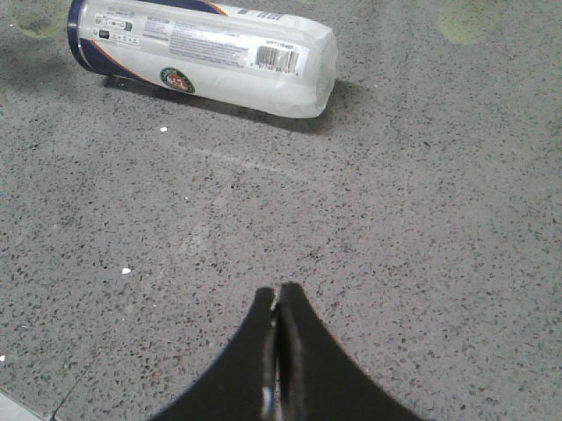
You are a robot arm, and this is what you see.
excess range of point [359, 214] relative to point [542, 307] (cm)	5
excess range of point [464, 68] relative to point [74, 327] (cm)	14
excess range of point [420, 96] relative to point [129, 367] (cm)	13
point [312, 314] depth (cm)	9
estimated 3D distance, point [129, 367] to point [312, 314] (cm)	18
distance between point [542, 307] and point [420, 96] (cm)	20
